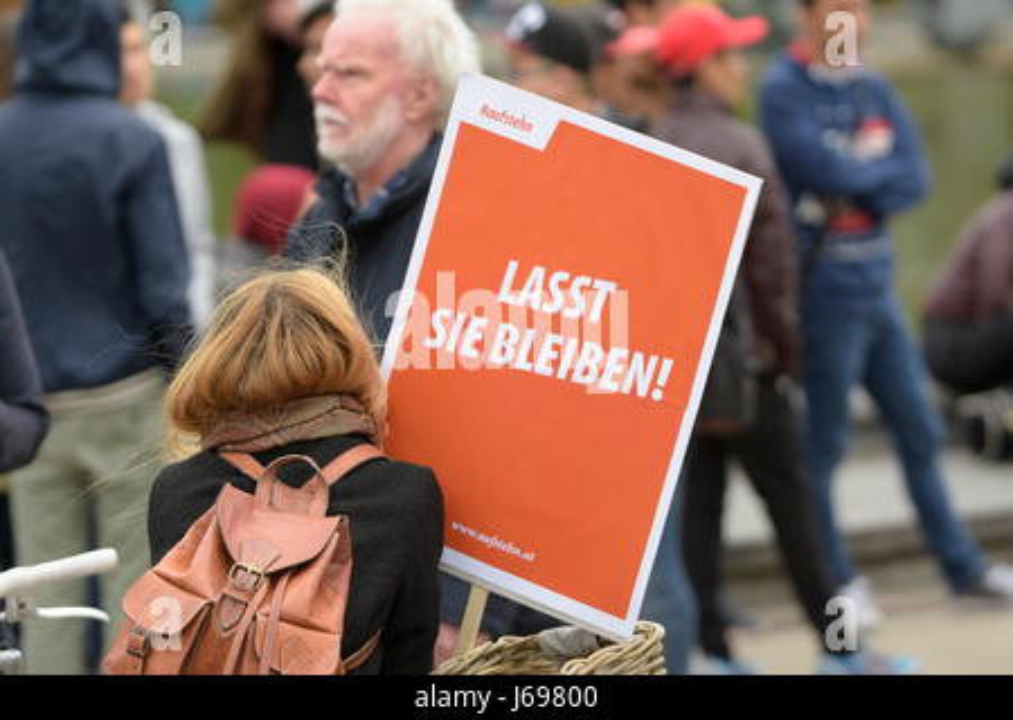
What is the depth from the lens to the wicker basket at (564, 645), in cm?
719.5
